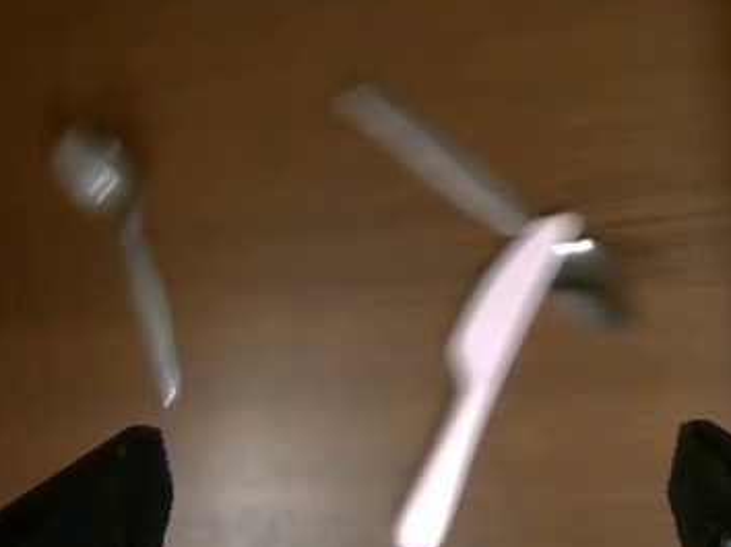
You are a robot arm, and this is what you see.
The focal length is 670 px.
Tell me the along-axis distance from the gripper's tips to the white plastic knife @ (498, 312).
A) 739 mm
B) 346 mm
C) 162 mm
C
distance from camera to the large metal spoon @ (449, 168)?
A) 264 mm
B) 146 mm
A
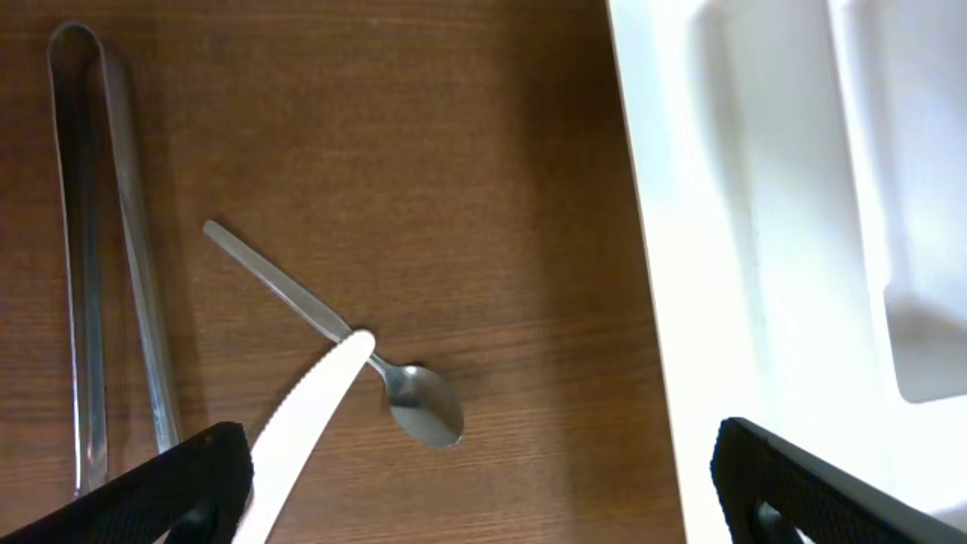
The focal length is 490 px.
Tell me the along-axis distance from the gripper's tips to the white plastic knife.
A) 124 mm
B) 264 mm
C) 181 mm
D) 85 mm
D
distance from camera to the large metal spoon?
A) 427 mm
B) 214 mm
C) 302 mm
B
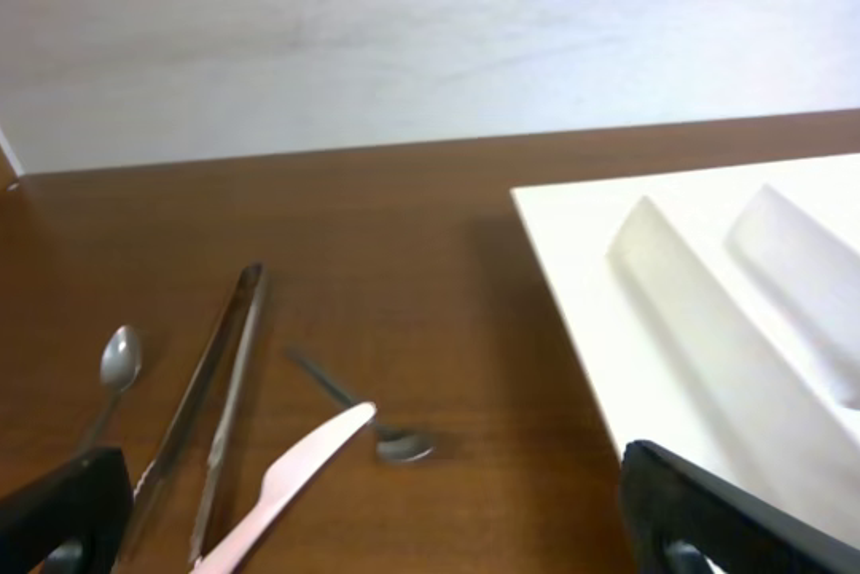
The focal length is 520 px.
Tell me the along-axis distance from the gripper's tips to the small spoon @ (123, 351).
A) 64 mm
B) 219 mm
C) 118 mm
B
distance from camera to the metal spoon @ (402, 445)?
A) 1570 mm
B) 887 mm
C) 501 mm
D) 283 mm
D
